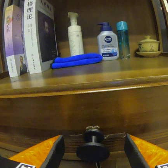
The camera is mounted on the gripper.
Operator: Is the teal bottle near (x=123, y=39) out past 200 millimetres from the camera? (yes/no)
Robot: Yes
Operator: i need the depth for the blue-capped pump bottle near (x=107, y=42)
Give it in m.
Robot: 0.357 metres
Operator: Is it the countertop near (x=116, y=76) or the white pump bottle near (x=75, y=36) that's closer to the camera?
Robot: The countertop
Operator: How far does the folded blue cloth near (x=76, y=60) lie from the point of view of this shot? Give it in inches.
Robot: 13.0 inches
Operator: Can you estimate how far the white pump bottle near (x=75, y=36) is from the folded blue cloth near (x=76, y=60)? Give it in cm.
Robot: 10.7 centimetres
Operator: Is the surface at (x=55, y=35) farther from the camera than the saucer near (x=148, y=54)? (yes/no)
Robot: Yes
